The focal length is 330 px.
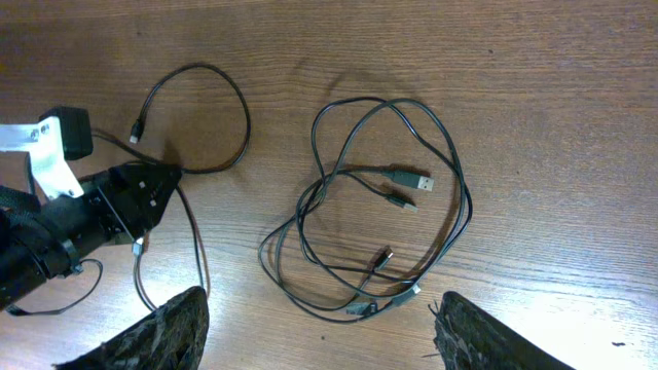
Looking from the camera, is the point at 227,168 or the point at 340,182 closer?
the point at 340,182

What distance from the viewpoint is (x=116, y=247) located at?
44.0 cm

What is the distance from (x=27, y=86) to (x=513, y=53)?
577 millimetres

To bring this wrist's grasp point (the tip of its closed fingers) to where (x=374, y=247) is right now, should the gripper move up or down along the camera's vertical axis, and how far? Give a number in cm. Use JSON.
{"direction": "down", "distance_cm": 3.1}

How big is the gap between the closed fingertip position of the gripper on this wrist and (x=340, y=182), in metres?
0.256

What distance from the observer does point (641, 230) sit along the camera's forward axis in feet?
0.937

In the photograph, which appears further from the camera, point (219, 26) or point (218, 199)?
point (218, 199)

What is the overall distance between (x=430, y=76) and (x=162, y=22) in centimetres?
29.8

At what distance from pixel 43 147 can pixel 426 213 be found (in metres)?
0.349

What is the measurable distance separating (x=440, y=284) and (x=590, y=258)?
0.134 m

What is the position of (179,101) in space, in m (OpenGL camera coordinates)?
(-0.168, 0.095, -0.381)

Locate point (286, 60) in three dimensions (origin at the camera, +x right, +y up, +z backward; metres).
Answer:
(-0.041, 0.127, -0.342)

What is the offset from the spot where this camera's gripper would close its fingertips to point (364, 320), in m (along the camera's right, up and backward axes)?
(0.042, -0.112, -0.264)

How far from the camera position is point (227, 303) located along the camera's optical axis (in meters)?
0.409

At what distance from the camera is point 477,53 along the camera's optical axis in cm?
29.6

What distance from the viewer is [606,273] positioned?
0.297m

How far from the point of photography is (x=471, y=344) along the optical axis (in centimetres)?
7.5

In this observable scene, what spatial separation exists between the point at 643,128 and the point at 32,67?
0.671 meters

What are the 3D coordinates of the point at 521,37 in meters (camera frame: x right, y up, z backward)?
(0.169, 0.127, -0.286)

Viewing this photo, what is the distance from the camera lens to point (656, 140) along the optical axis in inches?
10.74

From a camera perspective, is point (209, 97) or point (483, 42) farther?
point (209, 97)

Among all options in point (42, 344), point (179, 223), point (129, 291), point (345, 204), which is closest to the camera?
point (345, 204)

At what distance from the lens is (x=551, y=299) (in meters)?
0.313

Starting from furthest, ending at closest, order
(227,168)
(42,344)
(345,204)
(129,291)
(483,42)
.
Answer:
(42,344)
(129,291)
(227,168)
(345,204)
(483,42)

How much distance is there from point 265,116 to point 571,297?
0.346 meters

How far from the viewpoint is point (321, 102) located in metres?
0.339

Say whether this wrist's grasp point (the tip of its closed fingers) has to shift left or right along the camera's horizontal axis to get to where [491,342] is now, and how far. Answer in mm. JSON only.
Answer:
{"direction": "right", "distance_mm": 33}
